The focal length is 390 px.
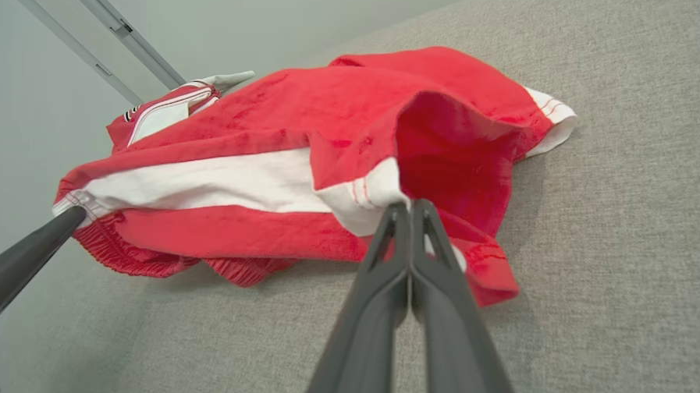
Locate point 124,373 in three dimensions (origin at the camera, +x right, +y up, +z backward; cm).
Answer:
(-14.9, -11.8, -27.8)

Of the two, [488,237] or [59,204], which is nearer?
[488,237]

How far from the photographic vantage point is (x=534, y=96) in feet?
0.606

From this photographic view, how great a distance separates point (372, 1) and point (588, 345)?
0.730 m

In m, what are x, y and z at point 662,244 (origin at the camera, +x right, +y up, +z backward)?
(0.116, -0.018, -0.130)

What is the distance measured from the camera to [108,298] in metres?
0.348

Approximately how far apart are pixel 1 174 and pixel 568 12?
99.3cm

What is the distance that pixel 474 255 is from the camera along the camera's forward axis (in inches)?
5.56

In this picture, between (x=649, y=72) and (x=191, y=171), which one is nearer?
(x=649, y=72)

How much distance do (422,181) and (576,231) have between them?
67mm

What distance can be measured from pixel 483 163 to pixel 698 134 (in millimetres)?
91

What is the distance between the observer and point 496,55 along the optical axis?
0.256 m

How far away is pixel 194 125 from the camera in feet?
0.841

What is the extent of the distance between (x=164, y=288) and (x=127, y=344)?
0.043 m

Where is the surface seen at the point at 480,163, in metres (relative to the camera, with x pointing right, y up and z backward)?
(0.059, 0.015, -0.168)

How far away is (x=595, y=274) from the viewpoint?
13.8 centimetres

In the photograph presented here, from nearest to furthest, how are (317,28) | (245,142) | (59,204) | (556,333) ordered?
1. (556,333)
2. (245,142)
3. (59,204)
4. (317,28)

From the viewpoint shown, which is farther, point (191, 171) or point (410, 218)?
point (191, 171)

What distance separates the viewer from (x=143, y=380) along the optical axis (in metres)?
0.262

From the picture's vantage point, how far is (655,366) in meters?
0.114

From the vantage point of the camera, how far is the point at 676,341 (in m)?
0.114

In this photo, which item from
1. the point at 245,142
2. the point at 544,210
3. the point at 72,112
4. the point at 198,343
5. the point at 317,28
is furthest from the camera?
the point at 72,112

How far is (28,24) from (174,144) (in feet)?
2.939
